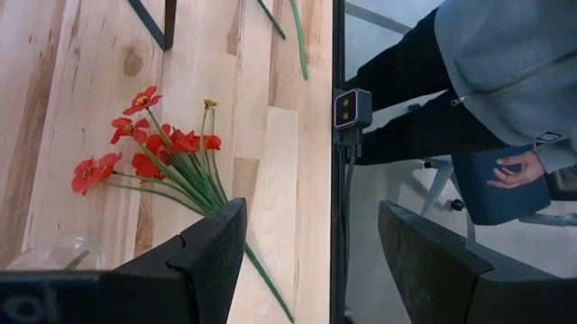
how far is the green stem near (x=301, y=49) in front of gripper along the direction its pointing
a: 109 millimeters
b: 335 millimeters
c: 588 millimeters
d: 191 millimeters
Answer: b
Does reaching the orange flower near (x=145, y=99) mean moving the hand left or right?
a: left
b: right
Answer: a
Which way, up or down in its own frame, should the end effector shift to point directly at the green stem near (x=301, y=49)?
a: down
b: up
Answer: b
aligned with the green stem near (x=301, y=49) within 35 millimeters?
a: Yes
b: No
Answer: b
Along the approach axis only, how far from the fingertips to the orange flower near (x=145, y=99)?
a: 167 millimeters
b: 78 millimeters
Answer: a
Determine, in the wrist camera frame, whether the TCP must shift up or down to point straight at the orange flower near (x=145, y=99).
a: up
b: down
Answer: a
